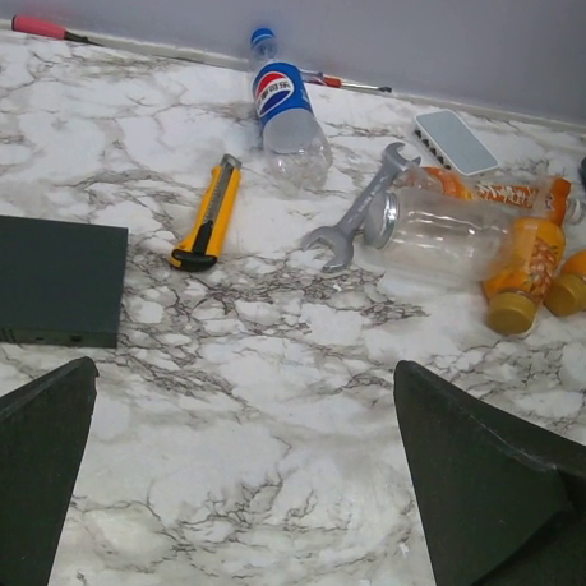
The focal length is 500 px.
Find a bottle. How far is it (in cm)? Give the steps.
Location: (295, 143)
Endpoints: (259, 118), (309, 102)
Span in pixels = √((309 − 259)² + (118 − 102)²) = 52 px
Physical span ≈ 5.2 cm
Distance = focal length × physical span ÷ span in pixels = 500 × 5.2 ÷ 52 = 50.0 cm
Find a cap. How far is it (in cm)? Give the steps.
Location: (567, 296)
Endpoints: (561, 276), (573, 313)
Span in pixels = √((573 − 561)² + (313 − 276)²) = 39 px
Physical span ≈ 3.8 cm
Distance = focal length × physical span ÷ span in pixels = 500 × 3.8 ÷ 39 = 48.7 cm
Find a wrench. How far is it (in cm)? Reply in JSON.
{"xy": [337, 235], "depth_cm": 49.3}
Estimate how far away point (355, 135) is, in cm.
58.9
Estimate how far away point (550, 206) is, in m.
0.537
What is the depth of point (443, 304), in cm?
48.6
